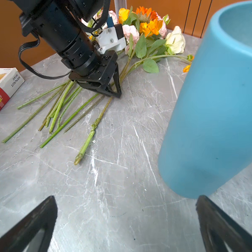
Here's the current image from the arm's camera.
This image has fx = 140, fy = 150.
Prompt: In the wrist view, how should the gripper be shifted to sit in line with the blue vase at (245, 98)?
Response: Right by 6.7 cm, then up by 6.3 cm.

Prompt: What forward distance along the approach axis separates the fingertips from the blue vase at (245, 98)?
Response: 1.3 cm.

